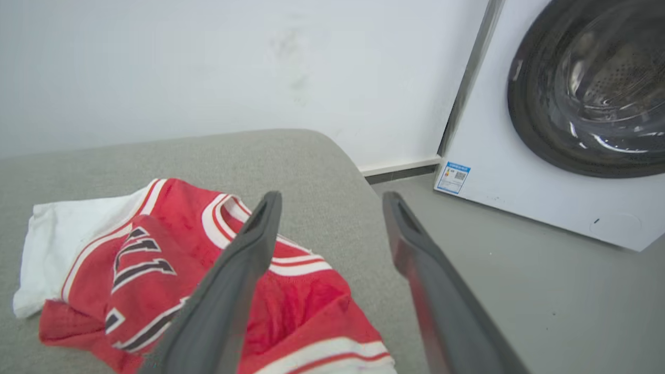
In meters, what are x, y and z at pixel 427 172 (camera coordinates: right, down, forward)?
(0.373, -0.056, 1.011)

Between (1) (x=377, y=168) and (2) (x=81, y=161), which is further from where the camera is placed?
(1) (x=377, y=168)

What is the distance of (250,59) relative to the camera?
1.843 feet

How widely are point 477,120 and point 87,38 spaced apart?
91.7 cm

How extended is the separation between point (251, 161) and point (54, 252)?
229 mm

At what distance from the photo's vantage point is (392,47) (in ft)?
2.157

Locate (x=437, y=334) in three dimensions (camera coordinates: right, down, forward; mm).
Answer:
(26, 36, 62)

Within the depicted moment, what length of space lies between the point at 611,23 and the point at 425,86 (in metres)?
0.415

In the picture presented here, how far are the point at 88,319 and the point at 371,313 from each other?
20.6cm

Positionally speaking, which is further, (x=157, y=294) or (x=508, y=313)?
(x=508, y=313)

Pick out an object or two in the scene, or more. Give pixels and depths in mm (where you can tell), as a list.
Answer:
- white washing machine (494,155): 759 mm
- grey floor (546,292): 639 mm
- garment (289,302)
- dark round door (593,87): 584 mm

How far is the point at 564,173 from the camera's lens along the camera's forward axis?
711 millimetres

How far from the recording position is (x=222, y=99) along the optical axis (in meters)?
0.590

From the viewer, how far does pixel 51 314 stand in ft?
0.526

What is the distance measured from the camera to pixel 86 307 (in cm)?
16.5

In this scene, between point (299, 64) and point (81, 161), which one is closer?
point (81, 161)

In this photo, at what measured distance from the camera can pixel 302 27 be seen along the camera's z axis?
560 millimetres

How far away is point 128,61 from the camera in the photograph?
48.8cm
